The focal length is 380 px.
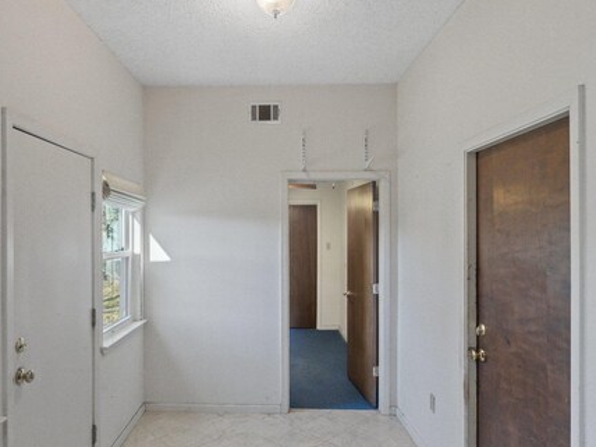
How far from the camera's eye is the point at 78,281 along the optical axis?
6.56 feet

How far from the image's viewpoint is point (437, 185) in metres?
2.48

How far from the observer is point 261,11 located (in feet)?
7.09

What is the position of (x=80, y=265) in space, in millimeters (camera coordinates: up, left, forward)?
(-236, 1227, 2022)

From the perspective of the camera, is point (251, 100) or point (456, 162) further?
point (251, 100)

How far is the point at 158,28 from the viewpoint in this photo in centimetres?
228

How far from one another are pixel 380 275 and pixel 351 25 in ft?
6.01

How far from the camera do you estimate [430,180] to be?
2582mm

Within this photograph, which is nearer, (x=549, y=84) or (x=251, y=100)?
(x=549, y=84)

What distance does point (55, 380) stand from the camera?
1755 millimetres

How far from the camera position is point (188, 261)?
310 cm

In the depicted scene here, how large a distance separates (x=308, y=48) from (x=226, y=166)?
109cm

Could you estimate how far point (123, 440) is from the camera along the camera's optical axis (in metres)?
2.52

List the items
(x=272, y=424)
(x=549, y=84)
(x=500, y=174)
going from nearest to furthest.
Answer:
(x=549, y=84) → (x=500, y=174) → (x=272, y=424)

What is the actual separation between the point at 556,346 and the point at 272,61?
2.35 meters

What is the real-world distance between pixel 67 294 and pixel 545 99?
2.29 m

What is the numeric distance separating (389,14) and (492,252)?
142cm

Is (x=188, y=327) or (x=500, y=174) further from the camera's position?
(x=188, y=327)

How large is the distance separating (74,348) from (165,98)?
2.10 metres

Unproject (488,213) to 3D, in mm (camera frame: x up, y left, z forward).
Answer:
(42, -933, 1999)

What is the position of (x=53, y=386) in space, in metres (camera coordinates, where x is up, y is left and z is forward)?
(-0.81, 1.21, 1.74)

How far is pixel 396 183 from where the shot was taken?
3.21 meters

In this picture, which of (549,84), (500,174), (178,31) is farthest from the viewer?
(178,31)
